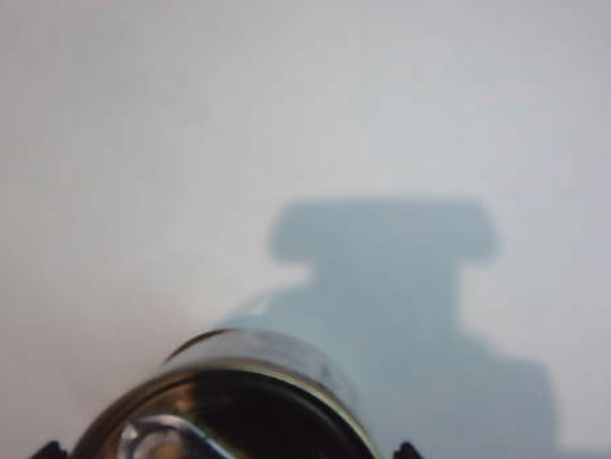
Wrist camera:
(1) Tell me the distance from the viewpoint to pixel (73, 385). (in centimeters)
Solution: It's 24.3 cm away.
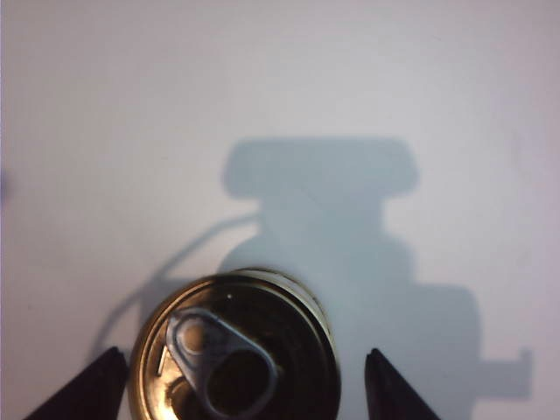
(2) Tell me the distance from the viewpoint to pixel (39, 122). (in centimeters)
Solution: It's 18.7 cm away.
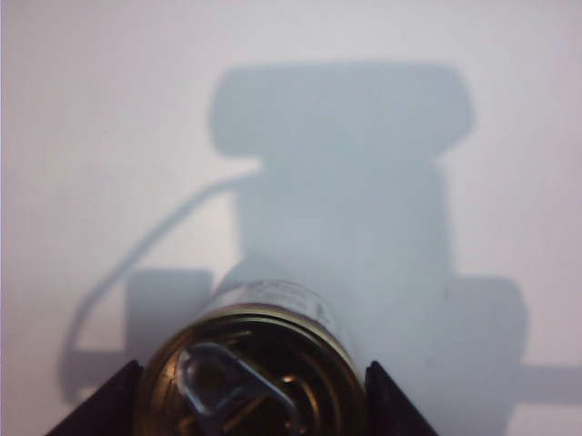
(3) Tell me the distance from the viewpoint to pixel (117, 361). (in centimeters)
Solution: It's 13.8 cm away.
